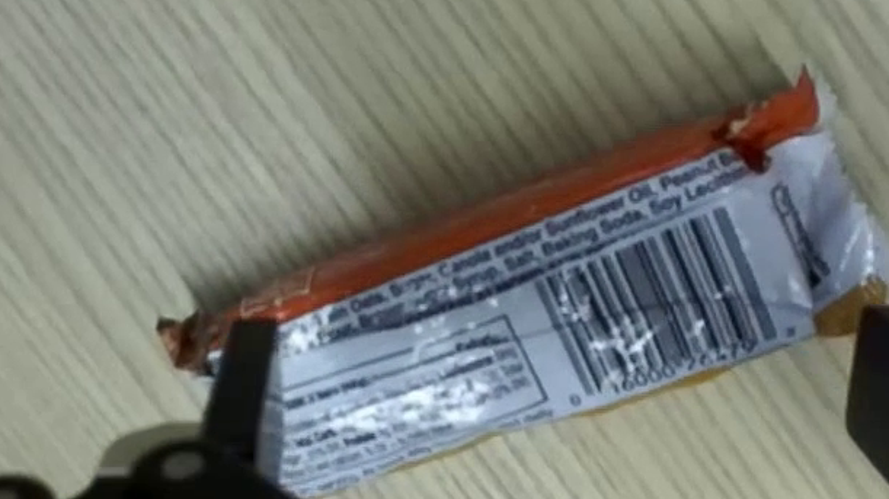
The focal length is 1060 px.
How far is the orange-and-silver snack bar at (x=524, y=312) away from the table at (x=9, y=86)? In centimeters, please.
Somewhere around 10.8cm.

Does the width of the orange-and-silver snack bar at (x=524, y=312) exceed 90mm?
No

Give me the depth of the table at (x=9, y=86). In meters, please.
Approximately 0.204m.

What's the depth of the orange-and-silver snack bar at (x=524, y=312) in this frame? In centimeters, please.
About 17.1cm from the camera.

